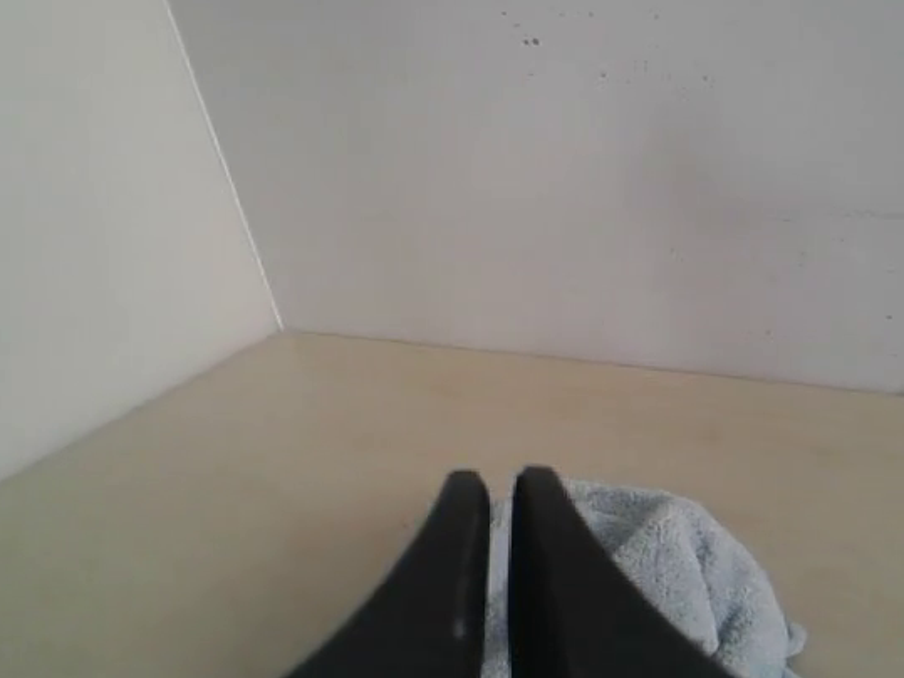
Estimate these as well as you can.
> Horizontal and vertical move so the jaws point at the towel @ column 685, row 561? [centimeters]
9.0 right / 18.2 down
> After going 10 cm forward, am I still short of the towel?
Yep
